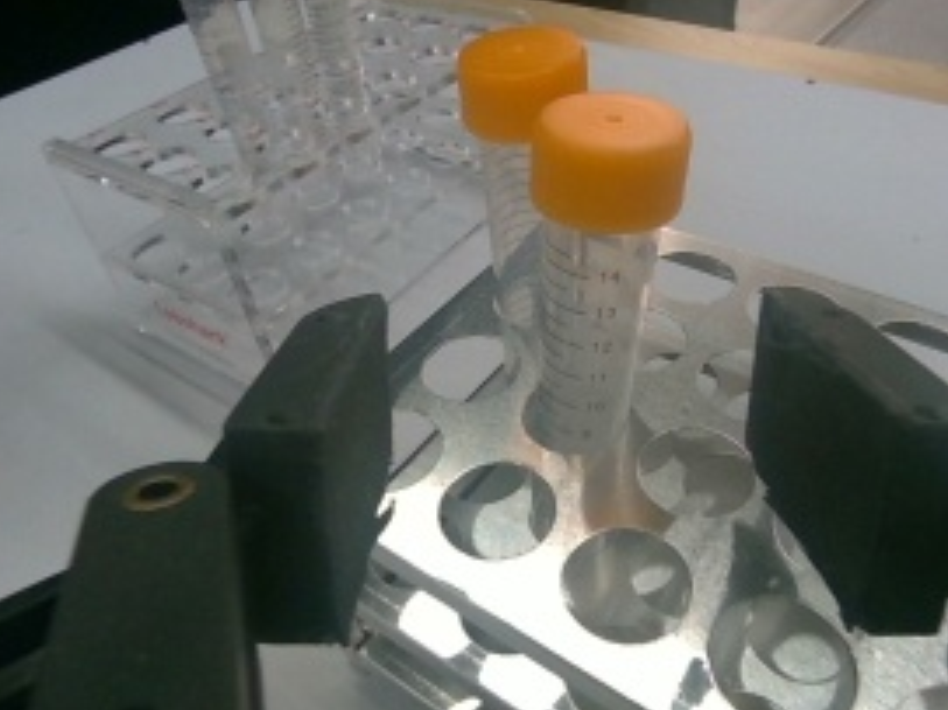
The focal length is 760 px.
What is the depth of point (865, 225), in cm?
29.8
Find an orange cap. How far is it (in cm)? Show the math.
Pixel: (519, 68)
Edges: (460, 83), (585, 83)
Apparent span = 585 - 460 = 125 px
Real span ~ 2.0 cm
Depth = focal length * real span / apparent span = 760 * 2.0 / 125 = 12.2 cm
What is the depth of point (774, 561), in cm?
11.0
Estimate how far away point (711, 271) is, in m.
0.17
